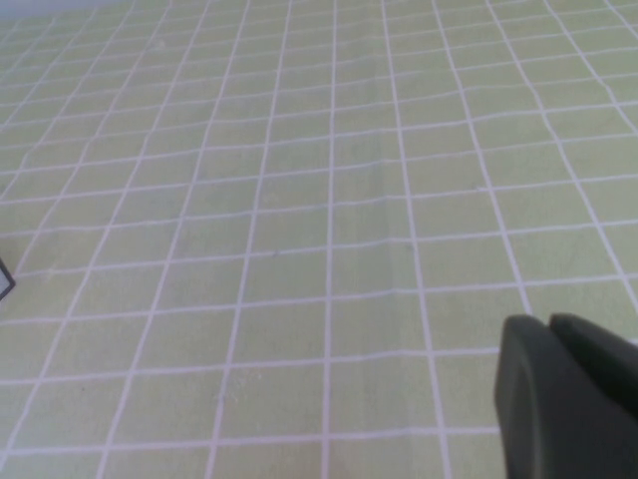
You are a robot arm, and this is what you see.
In this picture, how far from the camera is pixel (x=300, y=435)?
1) 2437 millimeters 2) 539 millimeters 3) 253 millimeters 4) 1146 millimeters
-> 3
Identify the one closer to the camera: pixel (x=410, y=412) or pixel (x=124, y=27).
1) pixel (x=124, y=27) 2) pixel (x=410, y=412)
-> 2
Pixel (x=223, y=388) and pixel (x=171, y=192): which of them is farther from the lens?
1) pixel (x=223, y=388) 2) pixel (x=171, y=192)
-> 2
Relative to the camera, is pixel (x=153, y=325) nearer than pixel (x=630, y=348)?
1) Yes 2) No
-> 2
I'd like to know the distance between pixel (x=153, y=325) and pixel (x=171, y=192).
1) 57 millimeters 2) 123 millimeters 3) 27 millimeters 4) 13 millimeters
-> 2
Estimate how far pixel (x=410, y=412) lies from pixel (x=630, y=348) in the physical scene.
1) 165 millimeters 2) 96 millimeters 3) 55 millimeters 4) 32 millimeters
-> 1
